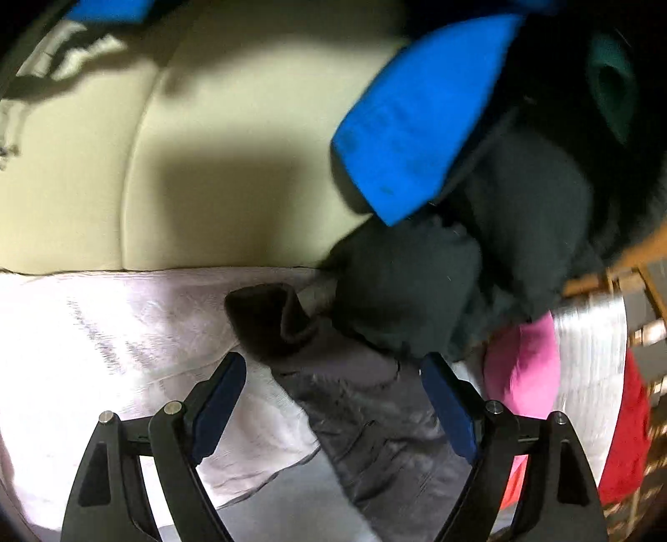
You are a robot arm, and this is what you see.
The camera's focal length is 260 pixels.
Q: Depth to the point at x=298, y=498, please. Measure in cm. Just the number.
A: 16.3
Q: Measured from the camera, is the point at x=201, y=126 farther than the point at x=196, y=372?
A: Nope.
Q: Give me the depth of the point at x=213, y=207. Measure in cm. Just the number.
A: 13.4
